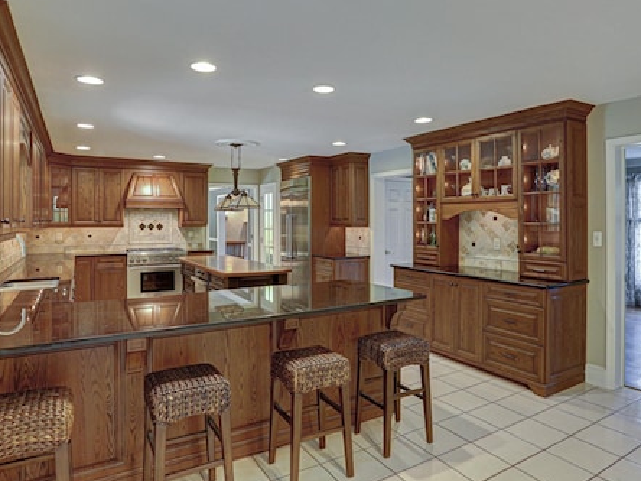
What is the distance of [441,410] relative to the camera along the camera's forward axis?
334 cm

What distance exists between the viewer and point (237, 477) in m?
2.53

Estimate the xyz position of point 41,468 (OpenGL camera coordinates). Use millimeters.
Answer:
(-1325, -1081, -2258)

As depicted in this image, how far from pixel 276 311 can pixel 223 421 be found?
0.59m

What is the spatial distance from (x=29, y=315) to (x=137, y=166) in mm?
5131

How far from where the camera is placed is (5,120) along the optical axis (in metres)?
2.40

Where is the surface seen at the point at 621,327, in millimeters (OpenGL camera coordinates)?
(2547, -728, -3758)

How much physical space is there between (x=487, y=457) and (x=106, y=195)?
21.2 ft

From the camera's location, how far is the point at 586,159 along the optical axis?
12.4 ft

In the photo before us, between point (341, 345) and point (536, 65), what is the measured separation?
2207mm

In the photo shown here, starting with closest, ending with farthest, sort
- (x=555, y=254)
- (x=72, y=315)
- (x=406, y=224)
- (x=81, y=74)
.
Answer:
(x=72, y=315) → (x=81, y=74) → (x=555, y=254) → (x=406, y=224)

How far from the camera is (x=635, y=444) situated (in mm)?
2842

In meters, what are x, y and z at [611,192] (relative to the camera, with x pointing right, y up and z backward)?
(2.43, 0.40, -3.64)

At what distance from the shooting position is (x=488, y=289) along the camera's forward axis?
399cm

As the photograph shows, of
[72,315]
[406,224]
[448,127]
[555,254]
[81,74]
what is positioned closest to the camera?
[72,315]

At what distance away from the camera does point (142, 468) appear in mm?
2459

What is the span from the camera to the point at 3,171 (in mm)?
2379

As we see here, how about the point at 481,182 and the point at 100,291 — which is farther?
the point at 100,291

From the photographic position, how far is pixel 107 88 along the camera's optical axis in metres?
3.26

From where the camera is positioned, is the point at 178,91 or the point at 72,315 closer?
the point at 72,315

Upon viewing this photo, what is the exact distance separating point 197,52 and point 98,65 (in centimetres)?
70

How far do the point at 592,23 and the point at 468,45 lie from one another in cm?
60
